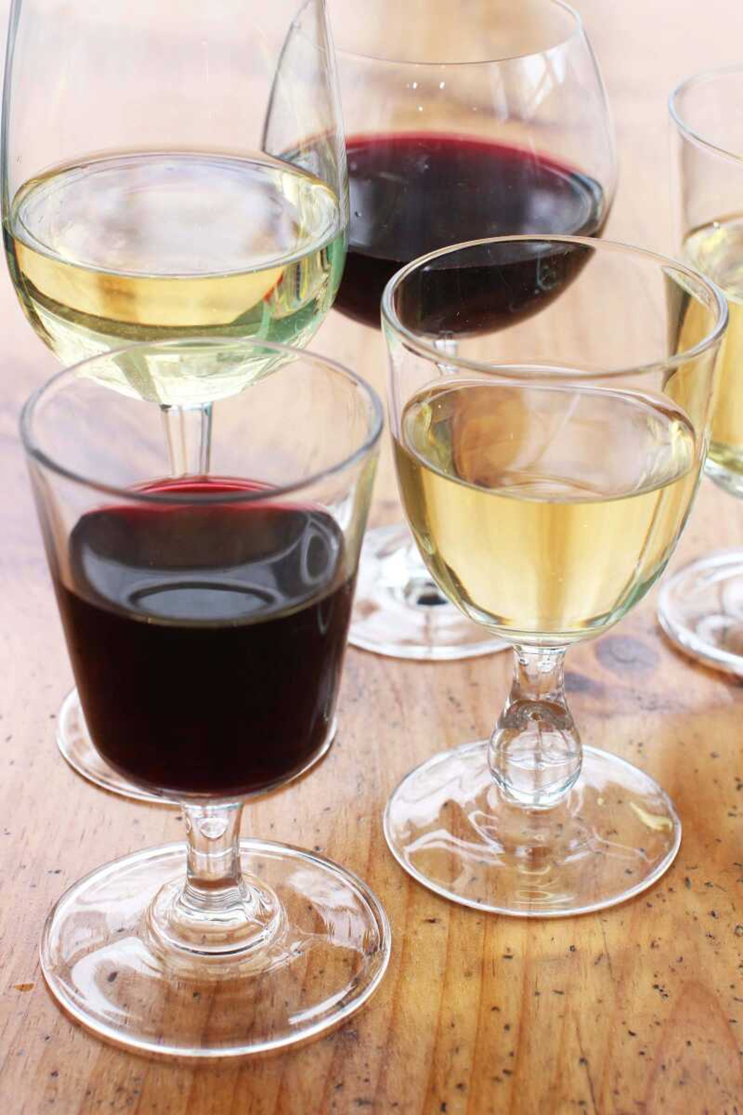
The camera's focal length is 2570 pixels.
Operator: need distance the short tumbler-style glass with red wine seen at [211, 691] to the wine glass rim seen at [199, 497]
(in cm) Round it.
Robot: 4 cm
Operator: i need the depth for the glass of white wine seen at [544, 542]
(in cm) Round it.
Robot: 54 cm
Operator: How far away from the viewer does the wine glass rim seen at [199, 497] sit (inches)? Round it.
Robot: 19 in
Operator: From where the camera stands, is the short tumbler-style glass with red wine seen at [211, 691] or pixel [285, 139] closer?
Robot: the short tumbler-style glass with red wine seen at [211, 691]
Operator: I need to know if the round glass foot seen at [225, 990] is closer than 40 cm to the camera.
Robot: no
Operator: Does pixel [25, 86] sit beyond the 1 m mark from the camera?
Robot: no
